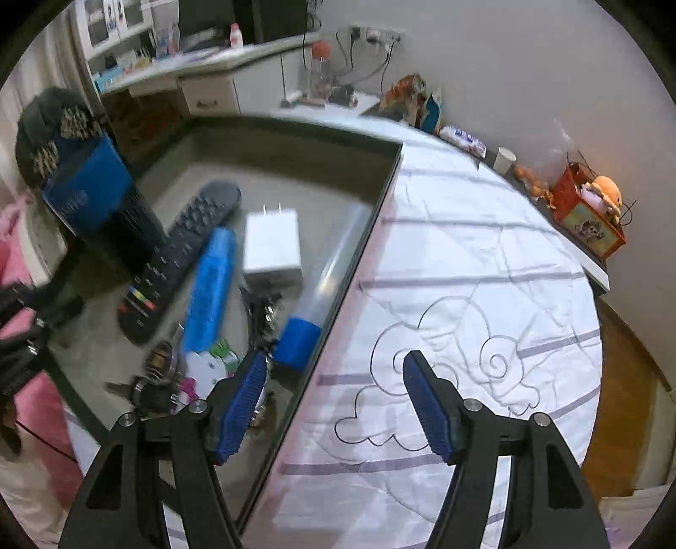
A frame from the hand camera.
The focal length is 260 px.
Compare the spot at pixel (x=485, y=203) with the spot at pixel (x=374, y=488): which one is closer to the camera?
=> The spot at pixel (x=374, y=488).
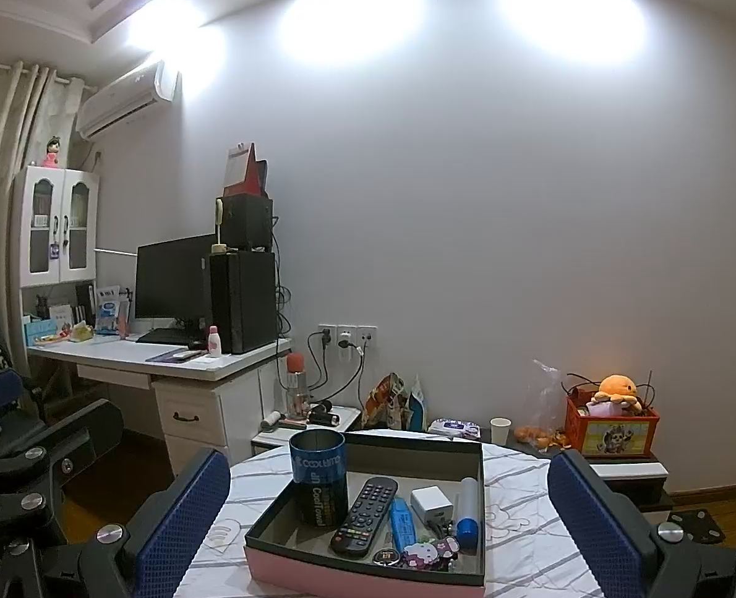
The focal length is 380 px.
Compare the spot at pixel (x=101, y=423) with the spot at pixel (x=644, y=276): which one is closer to the camera?
=> The spot at pixel (x=101, y=423).
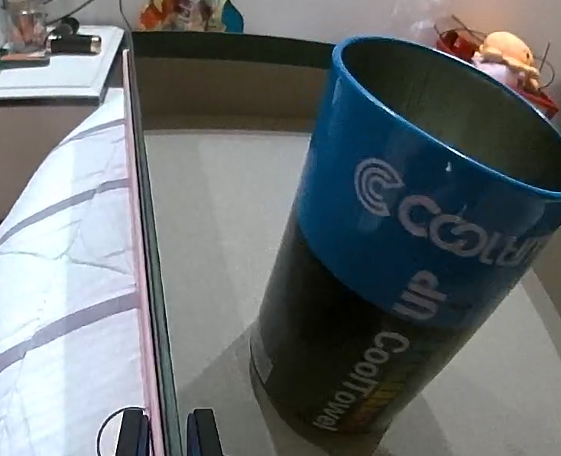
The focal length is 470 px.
Compare the spot at pixel (x=346, y=434) with the spot at pixel (x=108, y=25): which one is closer to the camera?
=> The spot at pixel (x=346, y=434).
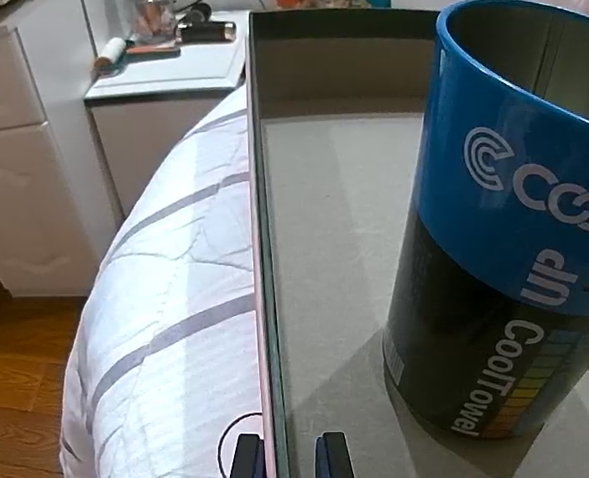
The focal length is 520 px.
Compare the spot at pixel (x=253, y=20) with the spot at pixel (x=35, y=347): which one is closer to the camera?
=> The spot at pixel (x=253, y=20).
